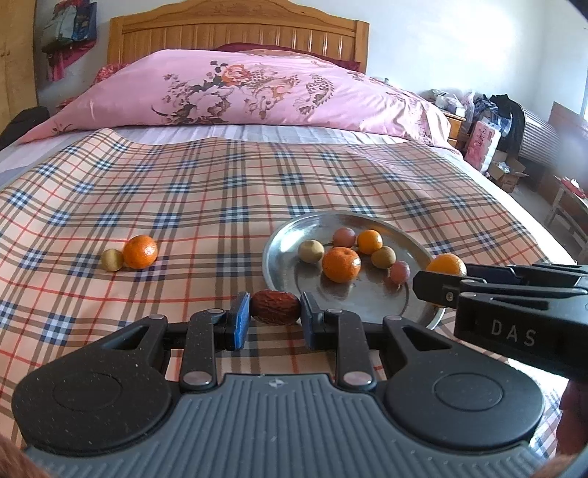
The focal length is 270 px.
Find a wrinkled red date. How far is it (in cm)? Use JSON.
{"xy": [276, 307], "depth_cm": 13.9}
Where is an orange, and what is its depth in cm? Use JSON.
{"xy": [446, 264], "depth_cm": 15.3}
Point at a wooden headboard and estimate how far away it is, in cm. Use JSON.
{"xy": [239, 33], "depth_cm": 156.4}
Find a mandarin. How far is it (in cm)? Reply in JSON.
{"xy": [139, 251], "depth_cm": 28.6}
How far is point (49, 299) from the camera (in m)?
0.232
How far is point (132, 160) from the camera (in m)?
0.550
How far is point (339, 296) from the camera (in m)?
0.289
